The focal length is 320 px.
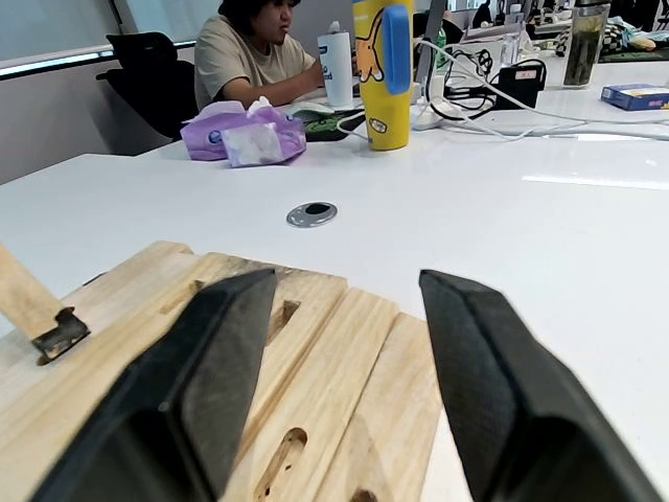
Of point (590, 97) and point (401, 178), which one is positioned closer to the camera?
point (401, 178)

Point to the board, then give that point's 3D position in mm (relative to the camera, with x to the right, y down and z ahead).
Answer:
(314,418), at (-11, 67, 141)

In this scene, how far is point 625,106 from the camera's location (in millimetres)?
521

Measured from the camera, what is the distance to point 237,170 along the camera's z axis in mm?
521

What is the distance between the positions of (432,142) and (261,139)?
0.899 ft

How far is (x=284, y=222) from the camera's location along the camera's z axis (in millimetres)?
351

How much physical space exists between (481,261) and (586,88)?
27.87 inches

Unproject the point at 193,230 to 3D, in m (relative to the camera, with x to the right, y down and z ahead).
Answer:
(-0.165, -0.042, 0.363)

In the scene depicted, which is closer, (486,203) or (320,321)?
(320,321)

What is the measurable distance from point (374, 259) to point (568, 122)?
0.466 m

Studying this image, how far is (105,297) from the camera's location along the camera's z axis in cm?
24.1

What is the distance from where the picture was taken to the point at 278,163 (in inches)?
20.79

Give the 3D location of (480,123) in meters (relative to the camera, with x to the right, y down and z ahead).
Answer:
(0.250, -0.252, 0.558)

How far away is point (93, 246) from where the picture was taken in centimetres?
36.2

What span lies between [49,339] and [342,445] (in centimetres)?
19.3

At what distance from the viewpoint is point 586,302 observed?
0.203 metres

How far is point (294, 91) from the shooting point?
3.362 ft

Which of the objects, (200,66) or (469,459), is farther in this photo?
(200,66)
